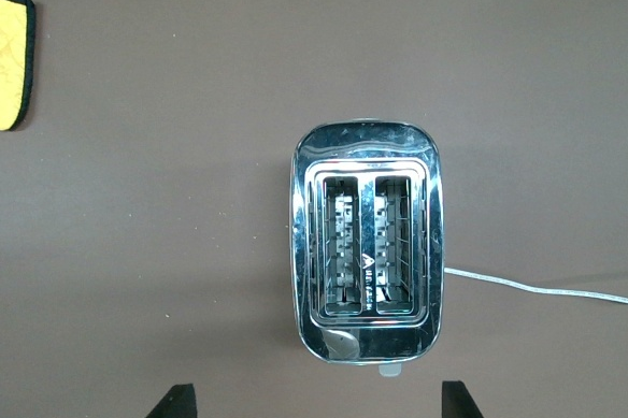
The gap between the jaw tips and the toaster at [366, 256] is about 262 mm.
